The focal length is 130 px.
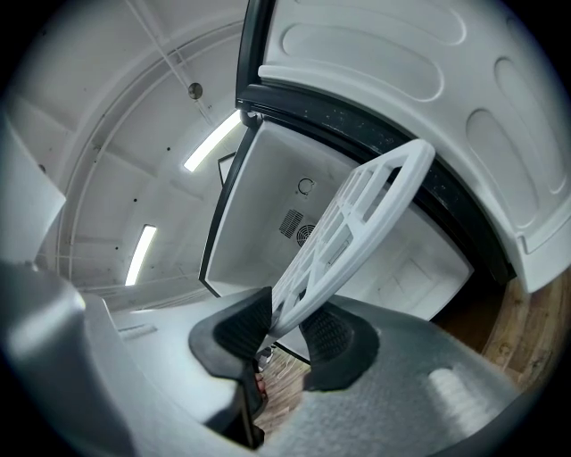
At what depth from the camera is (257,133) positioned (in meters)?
0.178

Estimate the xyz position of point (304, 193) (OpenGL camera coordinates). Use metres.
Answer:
(0.052, 0.086, -0.370)

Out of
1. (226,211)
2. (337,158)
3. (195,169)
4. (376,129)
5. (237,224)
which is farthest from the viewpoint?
(195,169)

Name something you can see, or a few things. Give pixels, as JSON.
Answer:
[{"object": "shelf", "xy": [357, 223]}]

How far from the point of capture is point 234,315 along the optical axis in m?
0.060

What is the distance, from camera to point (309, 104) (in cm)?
9.5

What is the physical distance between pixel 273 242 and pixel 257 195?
0.677 ft

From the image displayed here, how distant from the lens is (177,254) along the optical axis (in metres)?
3.042

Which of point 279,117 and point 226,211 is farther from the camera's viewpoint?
point 226,211

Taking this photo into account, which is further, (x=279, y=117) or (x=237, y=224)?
(x=237, y=224)

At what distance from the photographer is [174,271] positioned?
10.506ft

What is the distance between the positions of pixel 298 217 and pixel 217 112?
277.2cm

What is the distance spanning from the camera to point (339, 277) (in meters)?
0.064

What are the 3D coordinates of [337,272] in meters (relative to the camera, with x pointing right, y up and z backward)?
(0.026, -0.025, -0.064)

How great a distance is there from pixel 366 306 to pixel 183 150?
289.5 cm

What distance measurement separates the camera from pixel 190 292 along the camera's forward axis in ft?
10.167

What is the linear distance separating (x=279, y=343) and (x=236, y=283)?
184 mm

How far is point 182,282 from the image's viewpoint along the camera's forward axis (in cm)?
315.0
